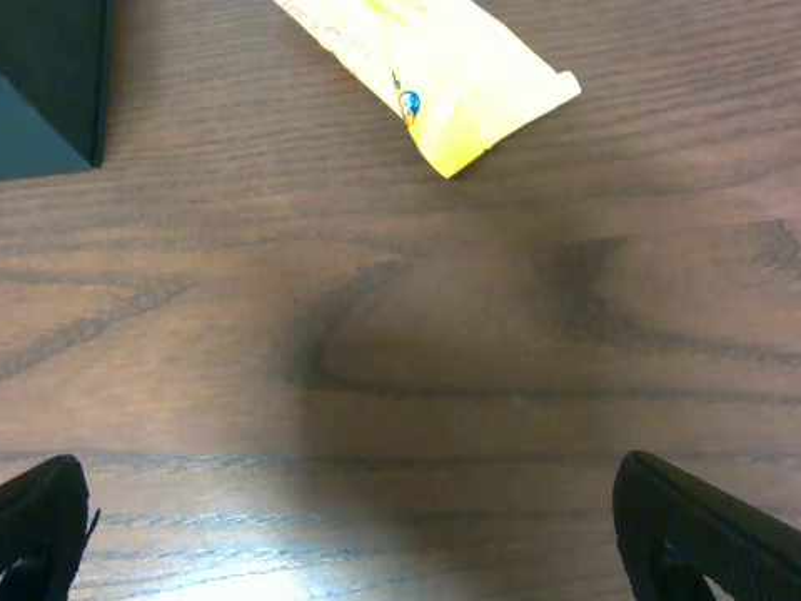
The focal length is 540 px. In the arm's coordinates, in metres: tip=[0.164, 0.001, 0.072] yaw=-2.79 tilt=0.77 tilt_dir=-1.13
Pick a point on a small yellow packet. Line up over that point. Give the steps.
Small yellow packet: pixel (453, 72)
Spot straight below the gripper: (364, 493)
Offset right in the image ≈ 0.034 m
Offset up in the image ≈ 0.138 m
Image right, in the arm's axes = (cos(yaw), sin(yaw)) = (cos(-2.79), sin(-2.79)) = (-0.939, -0.344)
Image up, in the arm's axes = (-sin(yaw), cos(yaw)) = (0.344, -0.939)
Move = offset right · image right + offset up · image up = 0.034 · (-0.939, -0.344) + 0.138 · (0.344, -0.939) = (0.016, -0.141) m
Target = tip + move = (0.164, 0.001) + (0.016, -0.141) = (0.180, -0.140) m
Distance to move = √(0.016² + (-0.141)²) = 0.142 m
Lined up before moving (within 0.02 m)? 0.142 ≥ 0.02, so no
